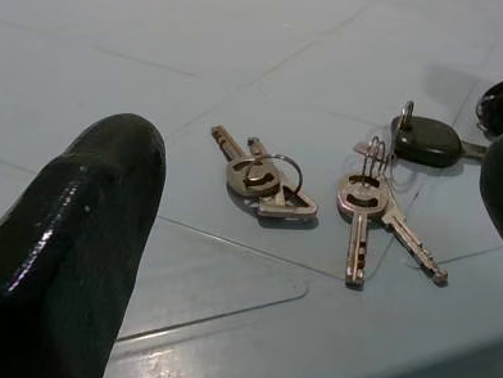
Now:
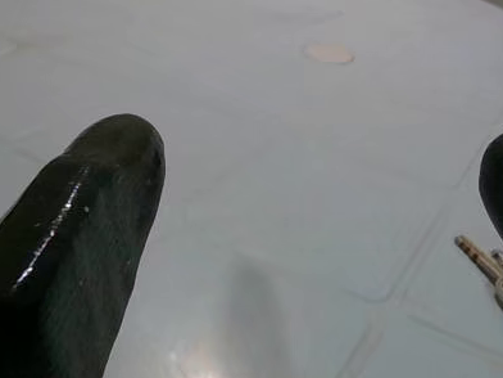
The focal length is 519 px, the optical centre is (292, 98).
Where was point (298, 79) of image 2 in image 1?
out of view
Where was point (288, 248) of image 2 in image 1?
[4, 135]
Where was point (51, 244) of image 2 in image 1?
on the gripper
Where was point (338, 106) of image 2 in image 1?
[156, 20]
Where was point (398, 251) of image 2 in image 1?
hidden
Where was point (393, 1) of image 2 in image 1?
out of view
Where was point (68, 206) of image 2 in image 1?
on the gripper
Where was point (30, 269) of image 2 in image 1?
on the gripper
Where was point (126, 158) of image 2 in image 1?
on the gripper
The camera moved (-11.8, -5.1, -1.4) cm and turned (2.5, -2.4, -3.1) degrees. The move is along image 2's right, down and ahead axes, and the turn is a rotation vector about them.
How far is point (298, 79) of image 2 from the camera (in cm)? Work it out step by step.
Match in image 1: out of view, so can't triangulate
Depth by eye: about 43.8 cm
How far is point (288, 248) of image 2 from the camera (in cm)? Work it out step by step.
Match in image 1: (4, 135)
Lens distortion: small
With the camera's turn undone = (4, 135) rotated by (-2.5, 2.4, 3.1) degrees = (29, 142)
Parallax in x = 29 - 288 = -259 px
Pixels from centre = 29 - 292 = -263 px
Depth = (focal length * move right - pixels from centre * move ahead) / parallax = (519 * (-11.8) - (-263) * (-1.4)) / (-259) = (-6124.2 - 368.2) / (-259) = -6492.4 / (-259) = 25.1 cm
